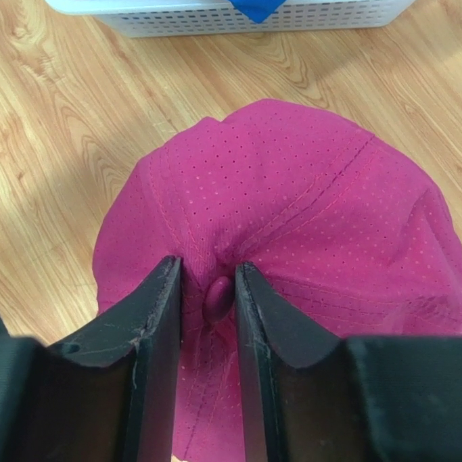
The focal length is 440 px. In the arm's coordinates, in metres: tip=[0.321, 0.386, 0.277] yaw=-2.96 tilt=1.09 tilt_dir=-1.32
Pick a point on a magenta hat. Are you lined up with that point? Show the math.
Magenta hat: at (274, 189)
Spot straight below the gripper: (209, 266)
Gap right in the image ≈ 0.023 m
Gap up in the image ≈ 0.026 m
Image right, in the arm's axes = (cos(yaw), sin(yaw)) = (cos(-2.96), sin(-2.96)) = (-0.984, -0.181)
Image up, in the arm's axes = (-sin(yaw), cos(yaw)) = (0.181, -0.984)
Move = gap right × image right + gap up × image up = 0.023 × (-0.984, -0.181) + 0.026 × (0.181, -0.984) = (-0.018, -0.030) m
Target = tip + move = (0.321, 0.386) + (-0.018, -0.030) = (0.303, 0.356) m
Length of the move = √((-0.018)² + (-0.030)²) = 0.035 m
Lined up (within 0.02 m)? 0.035 ≥ 0.02, so no
